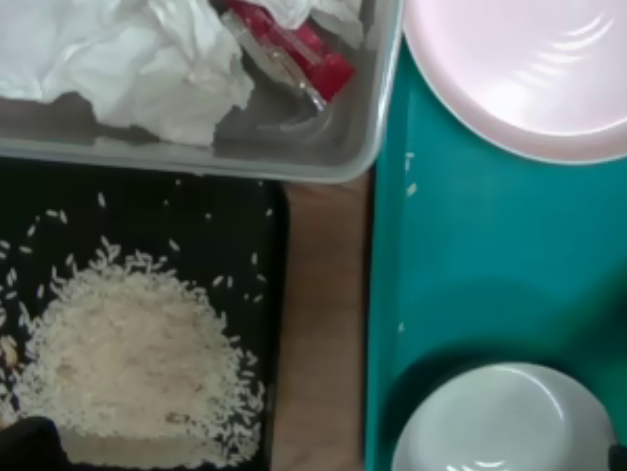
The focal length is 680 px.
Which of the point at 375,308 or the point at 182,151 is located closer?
the point at 182,151

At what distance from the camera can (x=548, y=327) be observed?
14.84 inches

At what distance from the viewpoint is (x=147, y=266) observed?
382 millimetres

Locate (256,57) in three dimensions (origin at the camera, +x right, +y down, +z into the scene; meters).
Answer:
(-0.027, -0.086, 0.330)

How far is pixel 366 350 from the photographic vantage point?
38.5 cm

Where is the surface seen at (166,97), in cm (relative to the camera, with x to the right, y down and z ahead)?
(-7.1, -6.8, 34.3)

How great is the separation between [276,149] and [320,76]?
0.171 feet

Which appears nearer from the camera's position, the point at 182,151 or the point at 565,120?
the point at 182,151

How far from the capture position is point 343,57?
342 mm

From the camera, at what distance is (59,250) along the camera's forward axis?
383 millimetres

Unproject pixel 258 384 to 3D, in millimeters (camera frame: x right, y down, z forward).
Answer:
(-29, 82, 387)

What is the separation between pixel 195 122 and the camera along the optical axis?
329mm

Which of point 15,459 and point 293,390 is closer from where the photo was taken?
point 15,459

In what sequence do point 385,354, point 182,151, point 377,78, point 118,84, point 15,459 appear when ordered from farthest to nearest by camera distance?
1. point 385,354
2. point 118,84
3. point 182,151
4. point 377,78
5. point 15,459

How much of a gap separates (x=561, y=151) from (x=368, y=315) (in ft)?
0.451

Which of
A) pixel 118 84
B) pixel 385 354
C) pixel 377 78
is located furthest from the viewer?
pixel 385 354

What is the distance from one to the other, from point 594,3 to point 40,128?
297 millimetres

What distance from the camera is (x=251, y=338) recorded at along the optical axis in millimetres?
383

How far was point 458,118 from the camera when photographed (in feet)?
1.123

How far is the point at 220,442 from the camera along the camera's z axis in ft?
1.289

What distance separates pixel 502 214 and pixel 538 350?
0.082 m

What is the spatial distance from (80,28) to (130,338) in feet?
0.539

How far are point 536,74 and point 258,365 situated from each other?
22.0 centimetres
